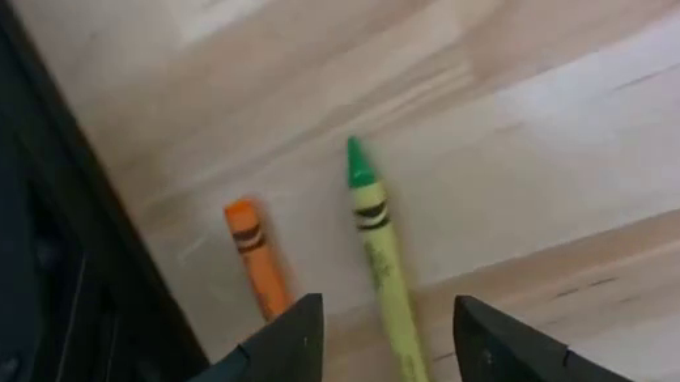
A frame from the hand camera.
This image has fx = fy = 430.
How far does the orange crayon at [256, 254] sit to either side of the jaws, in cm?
3.8 cm to the left
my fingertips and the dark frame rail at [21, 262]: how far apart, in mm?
roughly 95 mm
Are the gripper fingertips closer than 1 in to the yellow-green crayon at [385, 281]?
yes
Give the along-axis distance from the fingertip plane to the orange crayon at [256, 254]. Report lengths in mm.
roughly 20 mm
